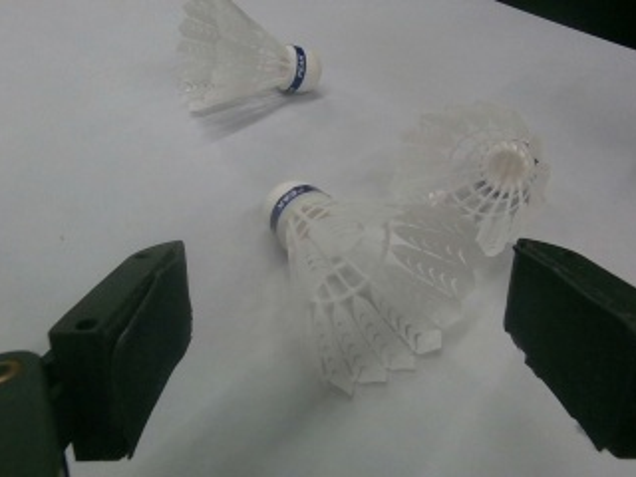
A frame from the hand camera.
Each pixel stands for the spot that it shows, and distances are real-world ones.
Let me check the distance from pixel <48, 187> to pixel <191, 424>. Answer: 4.9 inches
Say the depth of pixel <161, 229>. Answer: 6.9 inches
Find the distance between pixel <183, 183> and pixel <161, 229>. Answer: 1.2 inches
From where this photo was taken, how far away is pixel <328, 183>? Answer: 8.3 inches
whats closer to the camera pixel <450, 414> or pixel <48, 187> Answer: pixel <450, 414>
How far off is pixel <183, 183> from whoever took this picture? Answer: 7.7 inches
